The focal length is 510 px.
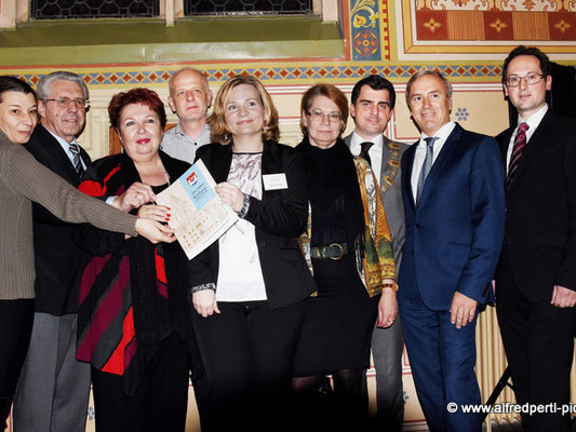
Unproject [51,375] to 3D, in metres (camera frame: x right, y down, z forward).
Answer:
(-1.20, 0.81, 2.54)

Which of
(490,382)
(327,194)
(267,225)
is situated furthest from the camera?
(490,382)

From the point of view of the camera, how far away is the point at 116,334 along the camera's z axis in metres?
2.07

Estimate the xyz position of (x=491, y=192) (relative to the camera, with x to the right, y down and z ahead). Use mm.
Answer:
(1009, -115, 2567)

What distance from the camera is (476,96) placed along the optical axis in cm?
399

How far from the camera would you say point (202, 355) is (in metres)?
2.15

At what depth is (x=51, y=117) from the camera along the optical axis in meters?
2.87

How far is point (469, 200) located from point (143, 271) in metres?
1.64

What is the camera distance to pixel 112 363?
2.05m

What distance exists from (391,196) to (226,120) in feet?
3.44

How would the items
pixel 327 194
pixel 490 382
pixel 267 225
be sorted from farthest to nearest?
pixel 490 382, pixel 327 194, pixel 267 225

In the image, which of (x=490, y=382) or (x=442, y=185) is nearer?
(x=442, y=185)

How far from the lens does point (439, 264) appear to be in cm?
259

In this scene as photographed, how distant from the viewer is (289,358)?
2.19 metres

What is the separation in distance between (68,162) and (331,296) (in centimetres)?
157

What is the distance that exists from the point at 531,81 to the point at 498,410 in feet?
7.45

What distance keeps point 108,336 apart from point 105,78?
2.33m

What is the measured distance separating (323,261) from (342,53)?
6.77 ft

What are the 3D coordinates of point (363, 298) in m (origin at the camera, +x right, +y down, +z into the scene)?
(0.36, 0.40, 2.47)

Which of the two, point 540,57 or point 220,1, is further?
point 220,1

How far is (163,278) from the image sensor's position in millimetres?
2180

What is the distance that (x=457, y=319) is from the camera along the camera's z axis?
2.55 meters

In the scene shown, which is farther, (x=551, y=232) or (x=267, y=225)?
(x=551, y=232)
